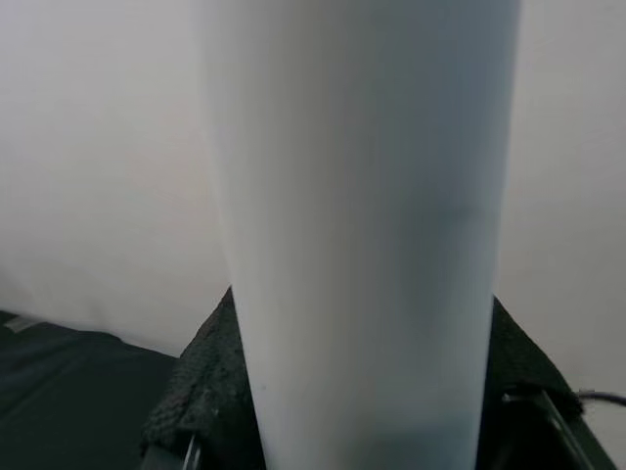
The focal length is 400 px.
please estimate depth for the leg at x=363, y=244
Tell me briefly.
In this image, the depth of the leg at x=363, y=244 is roughly 0.055 m.

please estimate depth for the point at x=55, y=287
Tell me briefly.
In this image, the depth of the point at x=55, y=287 is roughly 0.809 m.

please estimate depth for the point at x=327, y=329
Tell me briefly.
In this image, the depth of the point at x=327, y=329 is roughly 0.057 m.

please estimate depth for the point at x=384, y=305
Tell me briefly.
In this image, the depth of the point at x=384, y=305 is roughly 0.057 m.

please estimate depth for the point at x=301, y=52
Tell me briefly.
In this image, the depth of the point at x=301, y=52 is roughly 0.048 m.

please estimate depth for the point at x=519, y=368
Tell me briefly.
In this image, the depth of the point at x=519, y=368 is roughly 0.063 m.

